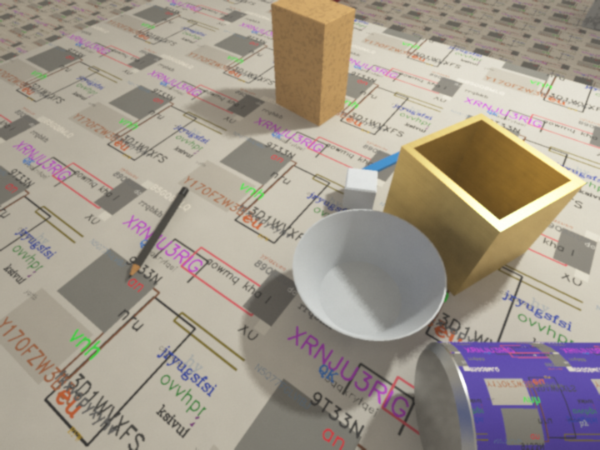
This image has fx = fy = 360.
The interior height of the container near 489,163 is 7.5 cm.
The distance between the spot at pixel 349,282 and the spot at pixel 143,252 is 16.6 cm.
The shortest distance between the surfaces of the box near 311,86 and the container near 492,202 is 14.1 cm.
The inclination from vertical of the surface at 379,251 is 25°.
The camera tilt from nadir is 39°.
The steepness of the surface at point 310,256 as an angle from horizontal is 65°.
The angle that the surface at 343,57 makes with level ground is 90°.
